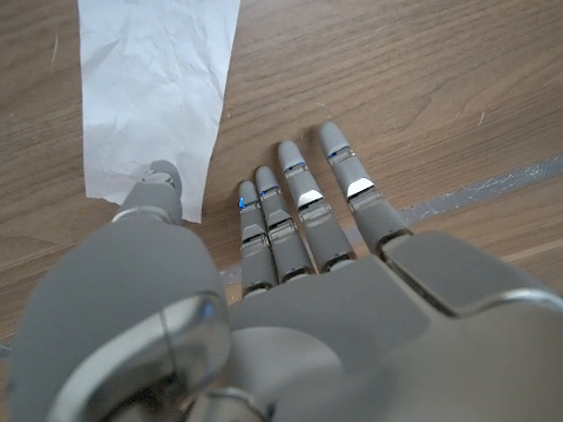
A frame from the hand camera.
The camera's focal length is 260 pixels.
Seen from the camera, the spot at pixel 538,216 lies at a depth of 27 centimetres.
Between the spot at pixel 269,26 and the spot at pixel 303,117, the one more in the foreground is the spot at pixel 269,26.
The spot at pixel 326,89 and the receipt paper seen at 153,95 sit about 11 centimetres from each other.
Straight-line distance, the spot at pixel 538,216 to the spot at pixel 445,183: 12 centimetres.
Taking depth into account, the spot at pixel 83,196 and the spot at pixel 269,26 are 16 centimetres apart.
